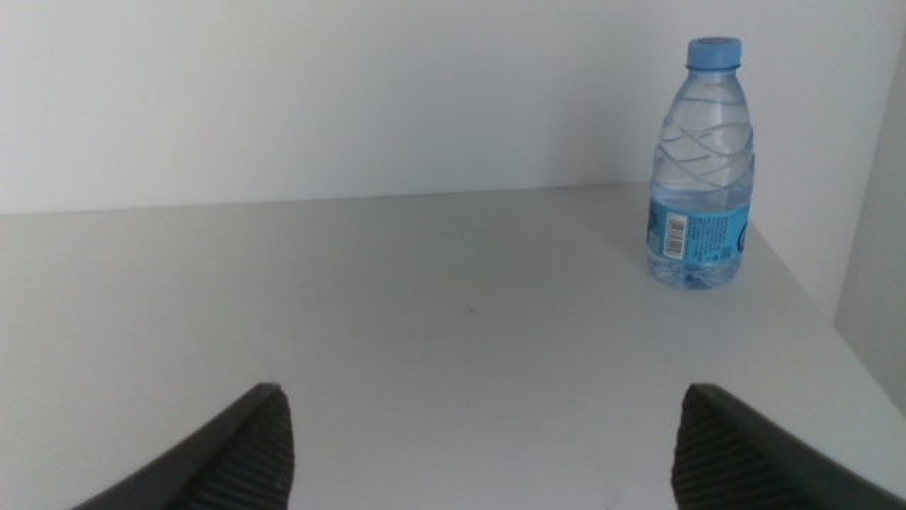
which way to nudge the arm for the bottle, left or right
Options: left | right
right
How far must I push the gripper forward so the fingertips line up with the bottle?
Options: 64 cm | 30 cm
30 cm
